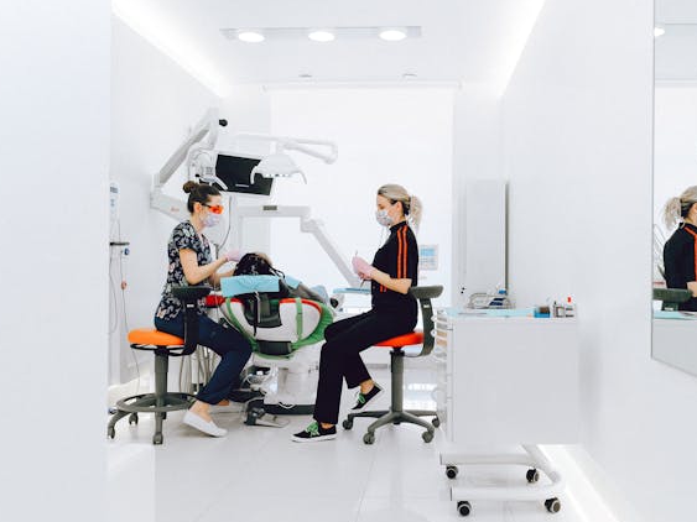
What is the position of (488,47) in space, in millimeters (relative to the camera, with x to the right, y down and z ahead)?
(1162, -1770, 5093)

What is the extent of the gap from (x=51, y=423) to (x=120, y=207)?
143 inches

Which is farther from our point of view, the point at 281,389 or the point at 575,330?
the point at 281,389

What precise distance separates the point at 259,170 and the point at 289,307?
1238 mm

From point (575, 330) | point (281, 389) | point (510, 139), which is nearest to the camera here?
point (575, 330)

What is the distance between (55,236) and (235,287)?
269 centimetres

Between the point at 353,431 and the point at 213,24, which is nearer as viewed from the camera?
the point at 353,431

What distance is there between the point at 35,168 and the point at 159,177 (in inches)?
154

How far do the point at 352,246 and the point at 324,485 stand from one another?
3698 millimetres

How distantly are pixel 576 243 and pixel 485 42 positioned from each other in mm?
2684

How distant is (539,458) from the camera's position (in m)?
2.81

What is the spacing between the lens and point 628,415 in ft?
6.98

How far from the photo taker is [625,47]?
219cm

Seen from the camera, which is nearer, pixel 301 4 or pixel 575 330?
pixel 575 330

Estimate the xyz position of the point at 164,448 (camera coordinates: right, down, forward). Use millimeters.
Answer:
(-1017, 1040, 3497)

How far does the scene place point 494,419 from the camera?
101 inches

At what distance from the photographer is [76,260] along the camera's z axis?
1.06 metres

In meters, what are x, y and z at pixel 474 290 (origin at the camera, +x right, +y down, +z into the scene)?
(1.22, 0.28, 5.91)

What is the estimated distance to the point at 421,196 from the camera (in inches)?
249

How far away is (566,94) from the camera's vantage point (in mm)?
3122

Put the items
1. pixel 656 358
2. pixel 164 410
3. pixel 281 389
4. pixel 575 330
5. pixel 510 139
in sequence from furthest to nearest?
pixel 510 139 > pixel 281 389 > pixel 164 410 > pixel 575 330 > pixel 656 358

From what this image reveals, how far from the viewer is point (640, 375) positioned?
2.01 m

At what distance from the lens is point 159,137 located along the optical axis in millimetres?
5032
